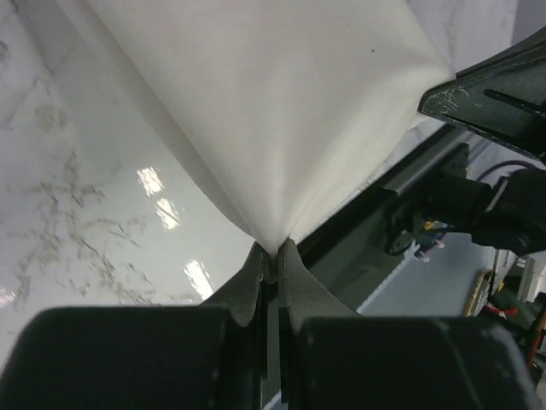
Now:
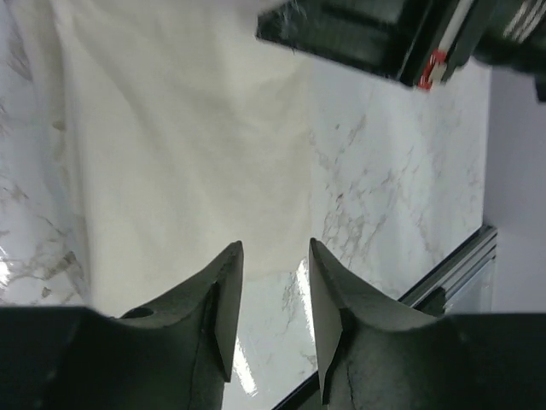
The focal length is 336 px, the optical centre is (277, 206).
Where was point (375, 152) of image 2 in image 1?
out of view
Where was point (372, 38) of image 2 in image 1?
moved
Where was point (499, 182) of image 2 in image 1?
[529, 14]
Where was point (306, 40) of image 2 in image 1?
moved
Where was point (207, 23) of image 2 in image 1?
out of view
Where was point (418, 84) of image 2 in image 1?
moved
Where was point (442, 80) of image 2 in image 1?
moved
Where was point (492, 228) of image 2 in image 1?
hidden
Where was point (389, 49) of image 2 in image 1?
moved
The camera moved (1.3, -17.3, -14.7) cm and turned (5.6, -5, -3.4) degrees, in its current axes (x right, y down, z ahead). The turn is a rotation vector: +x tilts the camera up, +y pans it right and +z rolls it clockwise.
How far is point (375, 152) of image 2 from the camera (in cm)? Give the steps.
Same point in image 1: out of view, so can't triangulate
Estimated depth ≈ 41.1 cm
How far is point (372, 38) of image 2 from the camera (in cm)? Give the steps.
Same point in image 1: it moved, so can't triangulate
Estimated depth ≈ 18.4 cm
